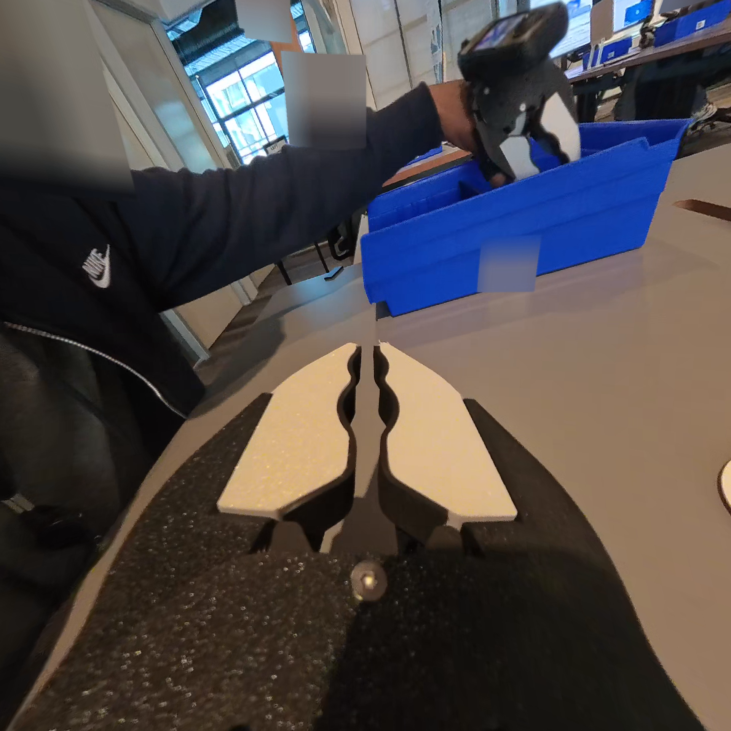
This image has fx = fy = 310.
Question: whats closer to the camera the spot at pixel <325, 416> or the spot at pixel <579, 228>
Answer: spot at pixel <325, 416>

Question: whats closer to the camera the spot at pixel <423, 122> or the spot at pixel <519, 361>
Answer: spot at pixel <519, 361>

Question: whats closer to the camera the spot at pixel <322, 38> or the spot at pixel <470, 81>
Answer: spot at pixel <470, 81>

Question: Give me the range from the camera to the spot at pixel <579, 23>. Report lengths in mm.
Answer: 3851

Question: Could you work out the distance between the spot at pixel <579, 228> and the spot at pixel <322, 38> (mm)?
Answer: 5743

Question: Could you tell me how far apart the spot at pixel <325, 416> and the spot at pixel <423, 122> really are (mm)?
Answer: 416

